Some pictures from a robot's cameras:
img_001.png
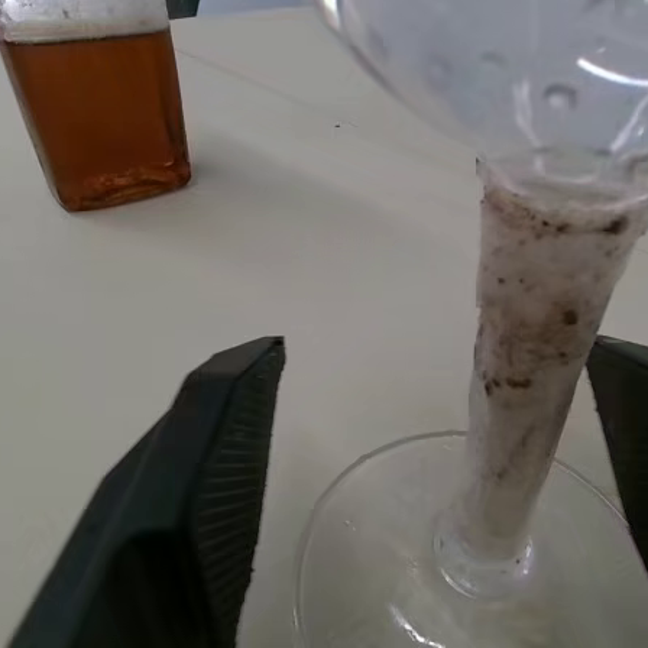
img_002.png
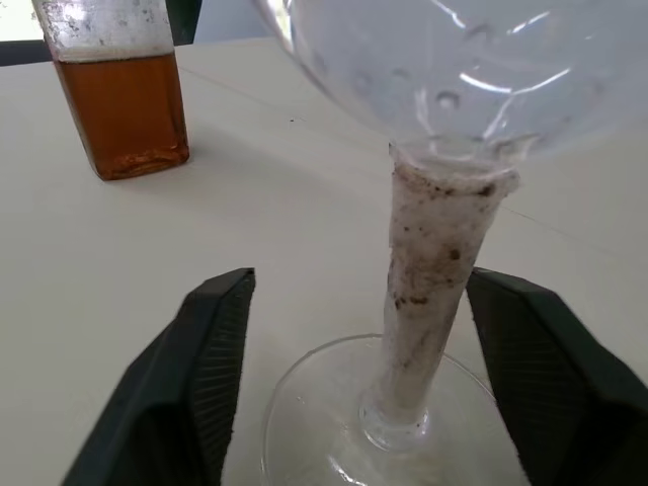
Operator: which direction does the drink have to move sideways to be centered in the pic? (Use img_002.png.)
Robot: Right
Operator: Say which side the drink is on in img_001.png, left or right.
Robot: Left
